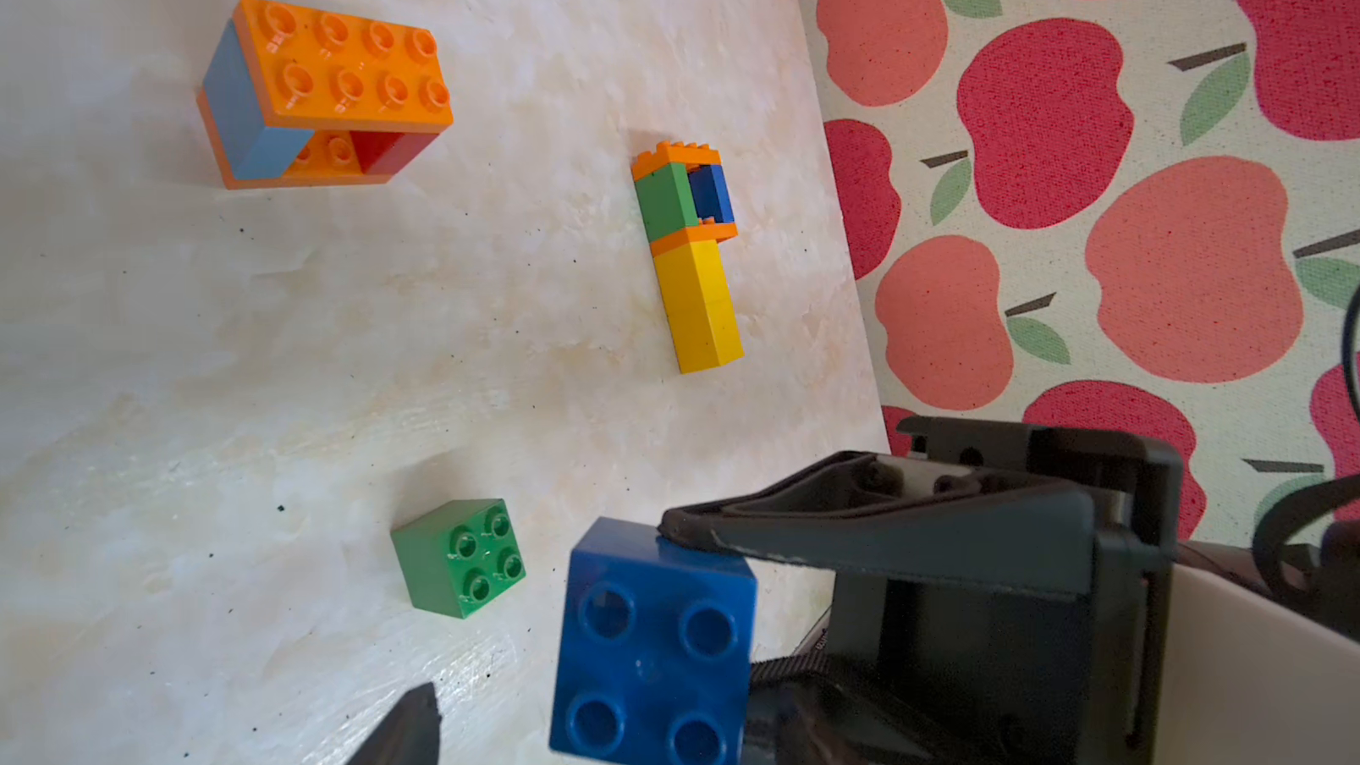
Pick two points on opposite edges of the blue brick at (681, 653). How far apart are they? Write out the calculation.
Real size: about 3.0 cm
Opposite edges: (561, 639), (749, 662)
Size in the image = sqrt((749 - 561)^2 + (662 - 639)^2) = 189 px
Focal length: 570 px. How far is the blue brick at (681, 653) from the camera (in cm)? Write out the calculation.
Distance from the camera = focal length * real size / size in the image = 570 * 3.0 / 189 = 9.0 cm
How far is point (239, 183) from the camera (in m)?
0.204
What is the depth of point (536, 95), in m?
0.325
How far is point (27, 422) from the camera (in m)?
0.162
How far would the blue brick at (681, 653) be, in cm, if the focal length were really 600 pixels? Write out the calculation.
Distance from the camera = focal length * real size / size in the image = 600 * 3.0 / 189 = 9.5 cm
